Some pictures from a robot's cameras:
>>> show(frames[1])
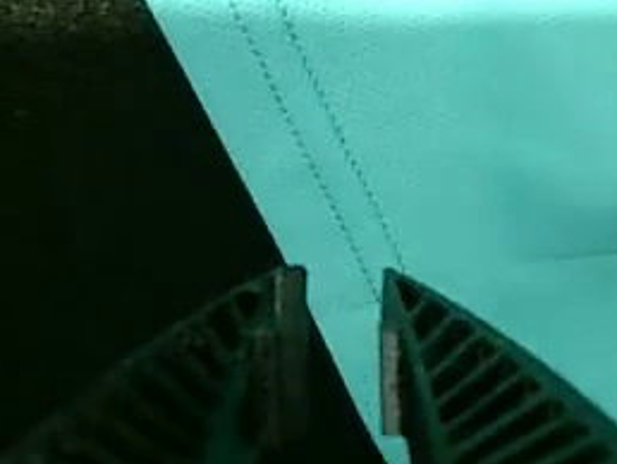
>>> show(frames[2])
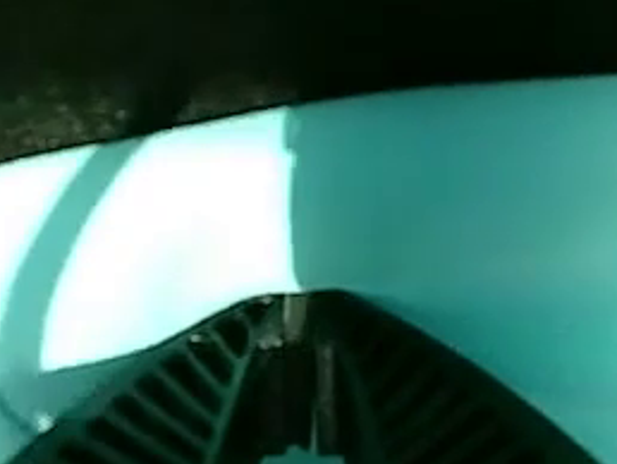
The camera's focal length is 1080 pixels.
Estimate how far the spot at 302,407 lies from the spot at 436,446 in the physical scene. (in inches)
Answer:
1.0
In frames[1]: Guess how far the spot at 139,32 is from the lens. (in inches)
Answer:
7.4
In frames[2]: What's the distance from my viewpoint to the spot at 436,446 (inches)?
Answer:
4.0
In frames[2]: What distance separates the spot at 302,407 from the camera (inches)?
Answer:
4.9
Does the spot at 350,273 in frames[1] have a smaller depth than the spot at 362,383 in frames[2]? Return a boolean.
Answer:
False
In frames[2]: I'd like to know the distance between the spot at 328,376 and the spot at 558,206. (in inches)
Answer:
1.2
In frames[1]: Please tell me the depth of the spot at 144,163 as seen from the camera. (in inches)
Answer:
7.9
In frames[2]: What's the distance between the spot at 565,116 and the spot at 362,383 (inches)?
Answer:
1.4
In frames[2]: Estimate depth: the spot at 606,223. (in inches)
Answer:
4.7
